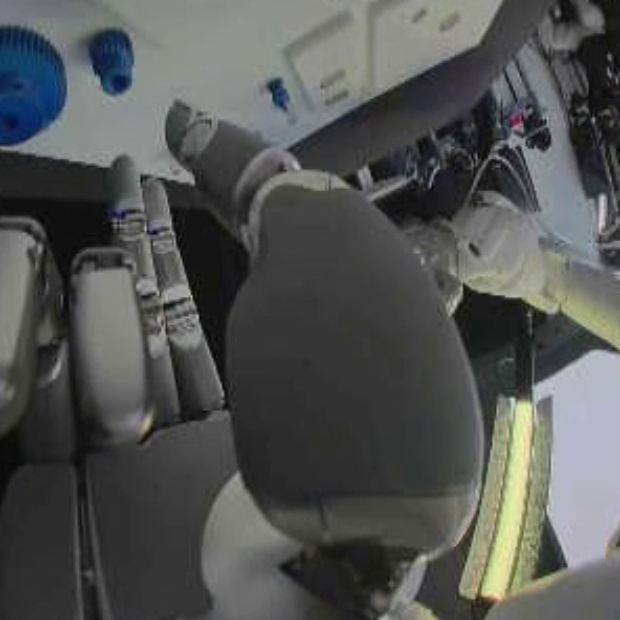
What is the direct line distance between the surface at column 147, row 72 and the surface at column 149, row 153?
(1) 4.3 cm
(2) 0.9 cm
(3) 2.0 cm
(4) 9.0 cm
4
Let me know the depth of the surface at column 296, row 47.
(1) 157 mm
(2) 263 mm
1
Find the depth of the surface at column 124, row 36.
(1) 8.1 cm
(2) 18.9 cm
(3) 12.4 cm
1
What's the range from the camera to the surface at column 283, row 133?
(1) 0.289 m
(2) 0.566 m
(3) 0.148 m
1
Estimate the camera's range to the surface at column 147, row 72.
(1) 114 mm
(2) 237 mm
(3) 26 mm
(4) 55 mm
1
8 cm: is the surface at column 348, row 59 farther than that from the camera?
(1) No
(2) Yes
2
